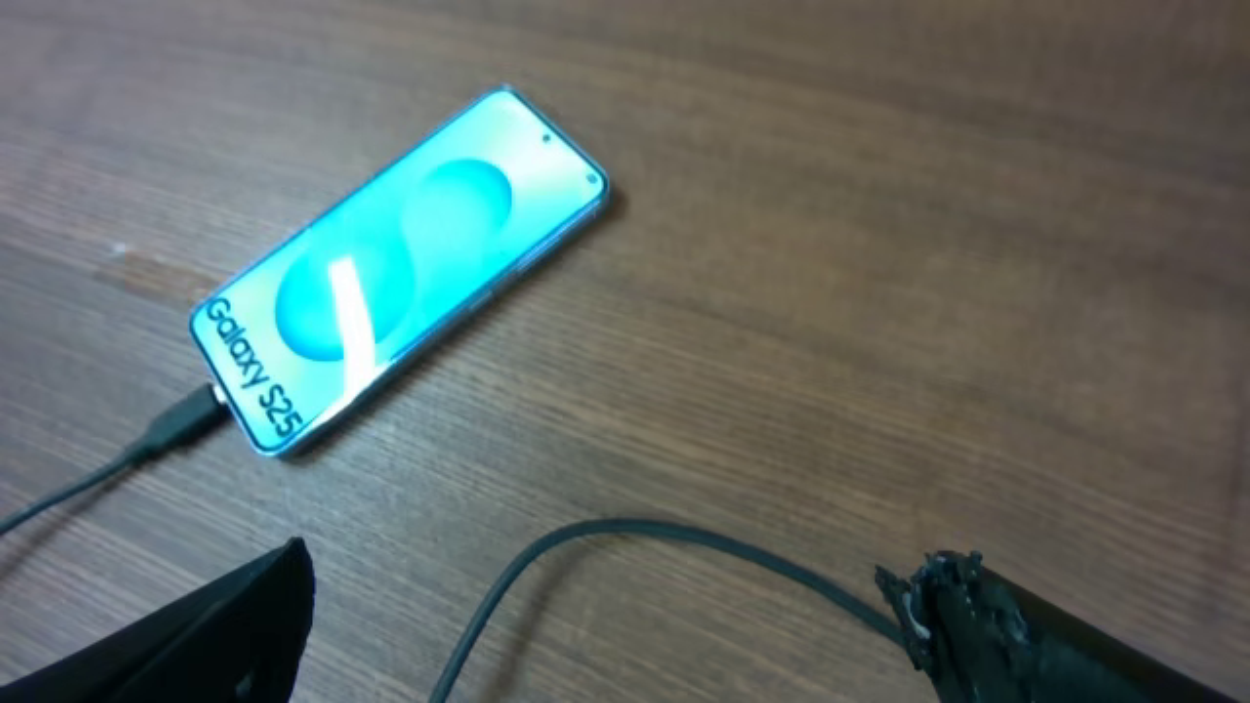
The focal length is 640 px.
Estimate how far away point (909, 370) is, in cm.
19.3
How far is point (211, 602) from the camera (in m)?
0.073
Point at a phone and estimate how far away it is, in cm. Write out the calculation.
Location: (348, 299)
Endpoints: (223, 393), (566, 137)
Apparent size = sqrt((566 - 223)^2 + (393 - 137)^2) = 428 px
Physical size: about 14.5 cm
Depth = focal length * physical size / apparent size = 640 * 14.5 / 428 = 21.7 cm
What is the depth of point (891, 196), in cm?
21.4
